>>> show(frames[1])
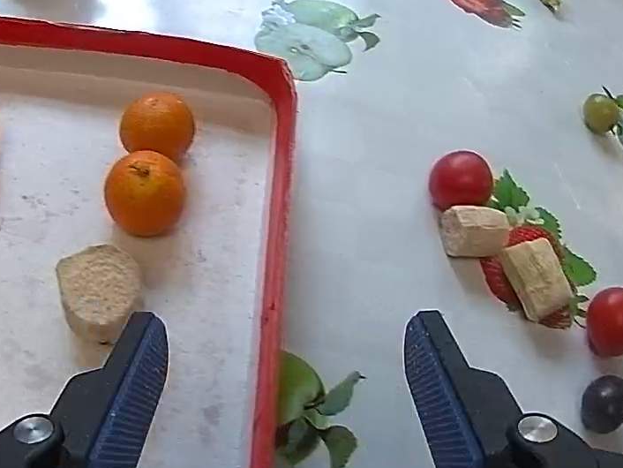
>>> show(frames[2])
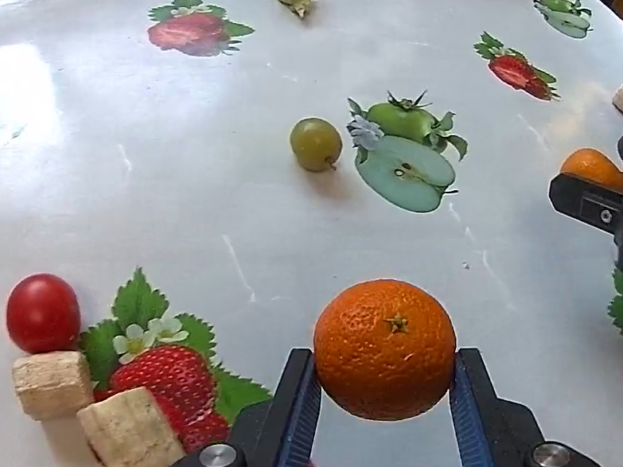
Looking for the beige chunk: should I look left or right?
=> Left.
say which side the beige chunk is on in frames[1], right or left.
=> Left.
